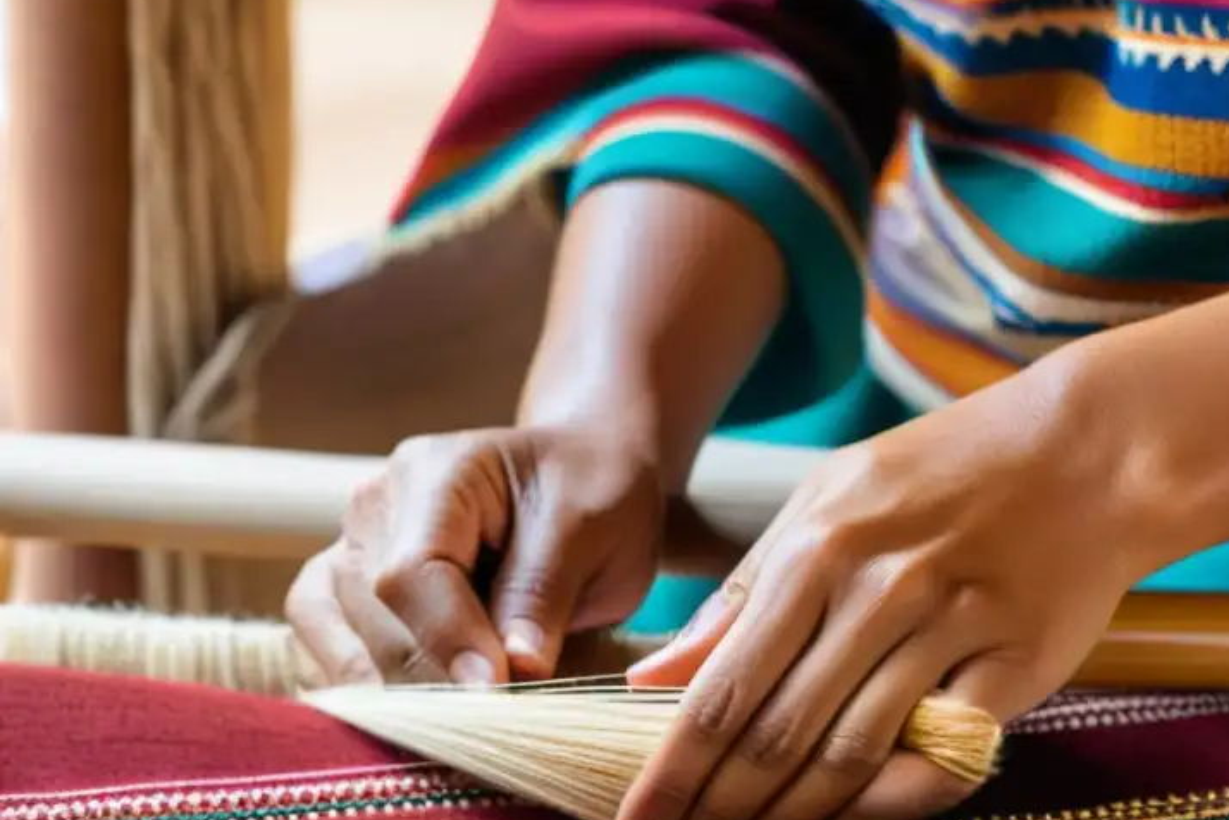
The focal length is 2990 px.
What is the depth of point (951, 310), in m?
1.02
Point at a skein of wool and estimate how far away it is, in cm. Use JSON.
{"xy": [592, 738], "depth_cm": 76.4}
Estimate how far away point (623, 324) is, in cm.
94.2
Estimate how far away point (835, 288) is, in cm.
101.9
